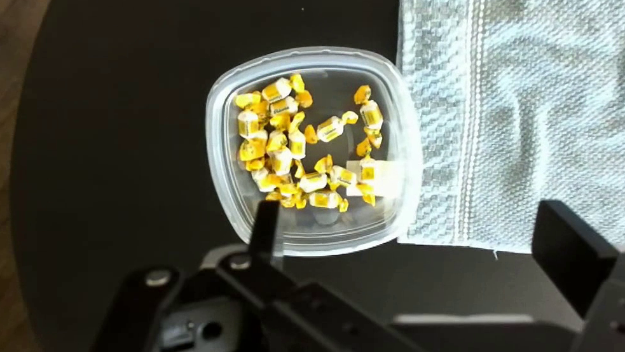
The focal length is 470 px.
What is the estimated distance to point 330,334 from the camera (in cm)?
8.4

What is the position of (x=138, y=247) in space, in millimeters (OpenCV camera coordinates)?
(-179, 73, 486)

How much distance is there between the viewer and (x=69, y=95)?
438mm

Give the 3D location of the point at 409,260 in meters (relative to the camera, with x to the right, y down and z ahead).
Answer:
(0.096, 0.084, 0.460)

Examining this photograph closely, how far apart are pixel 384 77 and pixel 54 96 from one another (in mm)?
304

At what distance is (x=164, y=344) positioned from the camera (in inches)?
3.74

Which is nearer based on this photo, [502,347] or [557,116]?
[502,347]

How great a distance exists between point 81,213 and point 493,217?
40.6 centimetres

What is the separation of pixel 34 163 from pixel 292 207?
10.12 inches

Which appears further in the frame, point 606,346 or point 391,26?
point 391,26

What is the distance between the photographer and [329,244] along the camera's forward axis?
1.417ft

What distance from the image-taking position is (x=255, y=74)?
0.366 metres

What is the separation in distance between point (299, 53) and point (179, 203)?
0.654ft

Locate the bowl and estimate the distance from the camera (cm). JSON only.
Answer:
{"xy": [216, 130], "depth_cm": 38.3}

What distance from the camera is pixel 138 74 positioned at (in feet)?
1.393

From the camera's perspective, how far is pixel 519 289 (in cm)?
45.8

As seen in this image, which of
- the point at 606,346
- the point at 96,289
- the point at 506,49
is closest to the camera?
the point at 606,346

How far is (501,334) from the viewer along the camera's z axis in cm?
9.2
